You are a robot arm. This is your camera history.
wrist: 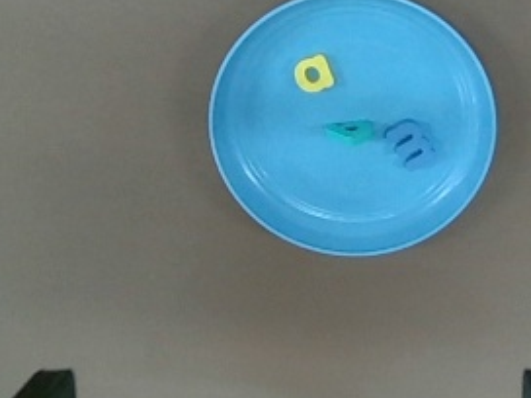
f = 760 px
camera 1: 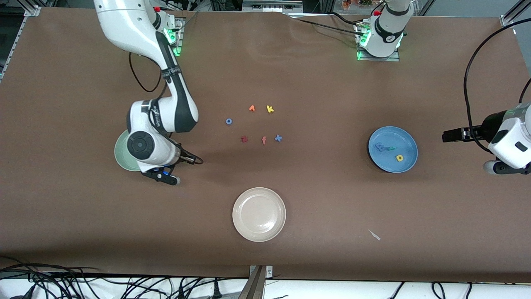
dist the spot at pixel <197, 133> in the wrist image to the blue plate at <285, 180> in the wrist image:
2.9 inches
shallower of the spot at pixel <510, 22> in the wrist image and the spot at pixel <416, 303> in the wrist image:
the spot at pixel <510, 22> in the wrist image
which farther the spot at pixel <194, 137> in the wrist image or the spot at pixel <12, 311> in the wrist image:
the spot at pixel <12, 311> in the wrist image
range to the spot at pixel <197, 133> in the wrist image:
22.1 inches
